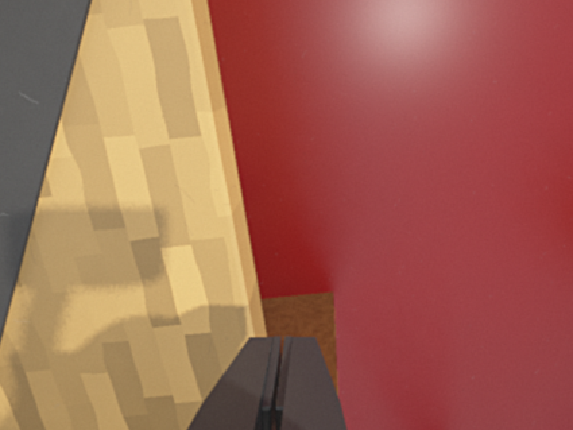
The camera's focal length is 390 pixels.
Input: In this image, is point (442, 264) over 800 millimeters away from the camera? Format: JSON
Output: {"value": true}
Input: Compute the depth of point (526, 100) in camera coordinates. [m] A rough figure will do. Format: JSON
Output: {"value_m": 0.88}
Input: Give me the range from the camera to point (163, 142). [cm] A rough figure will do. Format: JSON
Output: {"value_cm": 17}
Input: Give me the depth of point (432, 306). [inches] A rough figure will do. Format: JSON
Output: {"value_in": 43}
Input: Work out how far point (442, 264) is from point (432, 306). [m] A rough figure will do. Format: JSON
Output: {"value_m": 0.13}
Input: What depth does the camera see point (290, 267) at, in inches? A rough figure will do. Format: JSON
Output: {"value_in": 43}
